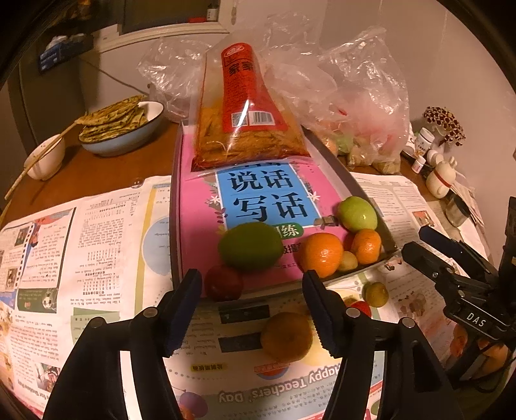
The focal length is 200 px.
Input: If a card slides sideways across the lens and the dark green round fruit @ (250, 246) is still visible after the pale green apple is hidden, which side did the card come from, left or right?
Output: Right.
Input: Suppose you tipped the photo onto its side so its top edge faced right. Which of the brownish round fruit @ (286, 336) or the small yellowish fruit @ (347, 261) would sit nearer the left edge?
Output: The brownish round fruit.
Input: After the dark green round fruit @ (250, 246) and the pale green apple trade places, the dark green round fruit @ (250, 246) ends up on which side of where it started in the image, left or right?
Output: Right.
